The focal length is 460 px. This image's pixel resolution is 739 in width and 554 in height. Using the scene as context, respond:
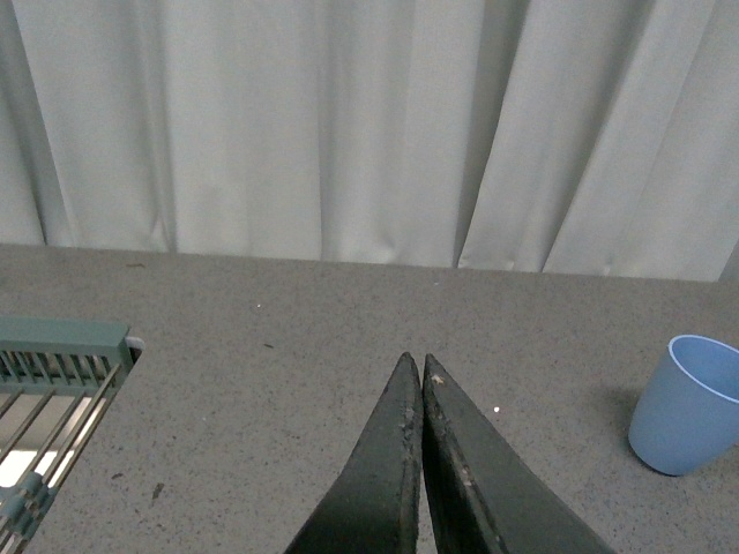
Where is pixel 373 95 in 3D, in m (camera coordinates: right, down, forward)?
(0.006, -0.229, 0.557)

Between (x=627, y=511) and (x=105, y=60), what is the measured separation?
2.328 feet

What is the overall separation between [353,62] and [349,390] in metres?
0.38

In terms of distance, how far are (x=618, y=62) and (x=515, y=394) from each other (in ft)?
1.32

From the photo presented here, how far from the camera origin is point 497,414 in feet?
1.47

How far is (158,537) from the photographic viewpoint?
329 mm

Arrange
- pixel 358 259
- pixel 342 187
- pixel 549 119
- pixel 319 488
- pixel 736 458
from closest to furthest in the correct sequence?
1. pixel 319 488
2. pixel 736 458
3. pixel 549 119
4. pixel 342 187
5. pixel 358 259

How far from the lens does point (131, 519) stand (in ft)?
1.11

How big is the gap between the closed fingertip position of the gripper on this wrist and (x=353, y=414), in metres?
0.35

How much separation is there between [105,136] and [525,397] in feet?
1.95

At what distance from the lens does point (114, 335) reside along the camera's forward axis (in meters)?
0.49

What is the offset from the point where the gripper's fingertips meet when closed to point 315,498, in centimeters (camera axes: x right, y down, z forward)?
(-5.1, 14.7, 26.0)

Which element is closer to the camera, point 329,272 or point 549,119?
point 549,119

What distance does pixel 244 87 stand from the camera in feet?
1.81

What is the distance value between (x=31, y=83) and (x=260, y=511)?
573 mm

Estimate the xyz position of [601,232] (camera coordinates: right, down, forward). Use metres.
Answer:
(0.320, -0.071, 0.632)

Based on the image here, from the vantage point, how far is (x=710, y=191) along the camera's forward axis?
60.1cm

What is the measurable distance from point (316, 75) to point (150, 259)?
0.34 metres

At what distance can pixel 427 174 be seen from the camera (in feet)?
1.98

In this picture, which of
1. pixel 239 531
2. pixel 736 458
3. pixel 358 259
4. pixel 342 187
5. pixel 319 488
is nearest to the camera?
pixel 239 531

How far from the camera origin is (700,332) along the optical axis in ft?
1.88

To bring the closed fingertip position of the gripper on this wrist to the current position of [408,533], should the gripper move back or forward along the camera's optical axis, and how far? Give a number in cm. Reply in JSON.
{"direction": "back", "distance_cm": 4.4}

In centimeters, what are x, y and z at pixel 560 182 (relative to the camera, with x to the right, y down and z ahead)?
(25.6, -13.5, 61.2)

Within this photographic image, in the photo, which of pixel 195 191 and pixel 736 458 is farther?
pixel 195 191

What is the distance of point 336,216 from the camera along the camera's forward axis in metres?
0.65

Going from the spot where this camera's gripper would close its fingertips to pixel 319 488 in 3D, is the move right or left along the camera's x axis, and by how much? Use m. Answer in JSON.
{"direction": "left", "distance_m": 0.048}

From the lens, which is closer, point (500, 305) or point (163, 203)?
point (500, 305)
